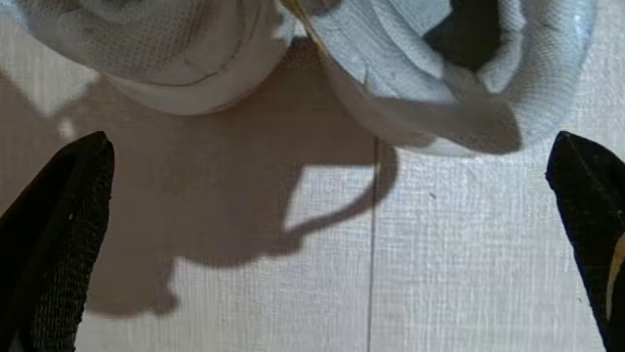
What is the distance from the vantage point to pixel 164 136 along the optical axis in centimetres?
32.1

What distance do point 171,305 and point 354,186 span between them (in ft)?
0.40

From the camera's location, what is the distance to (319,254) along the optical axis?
343mm

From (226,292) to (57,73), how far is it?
147mm

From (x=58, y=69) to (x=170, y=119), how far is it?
0.06 meters

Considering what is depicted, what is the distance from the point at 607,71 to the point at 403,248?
5.34 inches

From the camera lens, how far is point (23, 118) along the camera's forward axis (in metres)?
0.32

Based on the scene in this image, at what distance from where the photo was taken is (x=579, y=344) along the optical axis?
36.2cm

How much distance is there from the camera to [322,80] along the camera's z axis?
30.8 centimetres

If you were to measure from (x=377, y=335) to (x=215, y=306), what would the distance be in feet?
0.30

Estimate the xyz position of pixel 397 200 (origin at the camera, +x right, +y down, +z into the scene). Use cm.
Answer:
(4.5, 1.3, 33.5)

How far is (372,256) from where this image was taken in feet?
1.13

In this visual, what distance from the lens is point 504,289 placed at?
13.86 inches

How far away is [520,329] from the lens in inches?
14.13

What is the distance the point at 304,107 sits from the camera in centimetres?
31.9

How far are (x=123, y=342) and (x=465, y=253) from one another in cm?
19.9

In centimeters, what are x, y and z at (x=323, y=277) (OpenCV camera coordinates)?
(0.6, 5.6, 34.7)

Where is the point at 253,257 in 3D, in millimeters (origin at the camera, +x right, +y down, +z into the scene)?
(-33, 44, 342)
